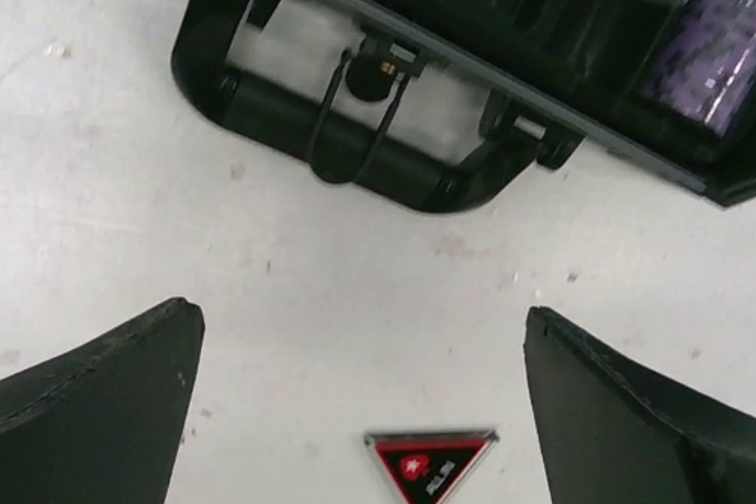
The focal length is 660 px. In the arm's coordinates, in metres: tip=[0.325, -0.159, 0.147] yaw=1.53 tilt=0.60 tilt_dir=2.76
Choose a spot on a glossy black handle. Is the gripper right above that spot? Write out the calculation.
Glossy black handle: pixel (250, 105)
Spot straight below the gripper: (300, 180)
Error right in the picture ≈ -0.019 m
Error up in the picture ≈ 0.034 m
Picture right, in the arm's axes = (cos(yaw), sin(yaw)) = (cos(1.53), sin(1.53)) = (0.041, 0.999)
Picture up, in the arm's axes = (-sin(yaw), cos(yaw)) = (-0.999, 0.041)
Move = error right * picture right + error up * picture up = -0.019 * (0.041, 0.999) + 0.034 * (-0.999, 0.041) = (-0.035, -0.018) m
New position = tip + move = (0.325, -0.159) + (-0.035, -0.018) = (0.290, -0.177) m
Distance to move = sqrt((-0.035)^2 + (-0.018)^2) = 0.039 m
Lined up (within 0.02 m)? 0.039 >= 0.02, so no
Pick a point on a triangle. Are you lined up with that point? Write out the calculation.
Triangle: pixel (427, 460)
Spot straight below the gripper: (300, 180)
Error right in the picture ≈ 0.059 m
Error up in the picture ≈ -0.148 m
Picture right, in the arm's axes = (cos(yaw), sin(yaw)) = (cos(1.53), sin(1.53)) = (0.041, 0.999)
Picture up, in the arm's axes = (-sin(yaw), cos(yaw)) = (-0.999, 0.041)
Move = error right * picture right + error up * picture up = 0.059 * (0.041, 0.999) + (-0.148) * (-0.999, 0.041) = (0.150, 0.053) m
New position = tip + move = (0.325, -0.159) + (0.150, 0.053) = (0.475, -0.106) m
Distance to move = sqrt(0.150^2 + 0.053^2) = 0.159 m
Lined up (within 0.02 m)? 0.159 >= 0.02, so no
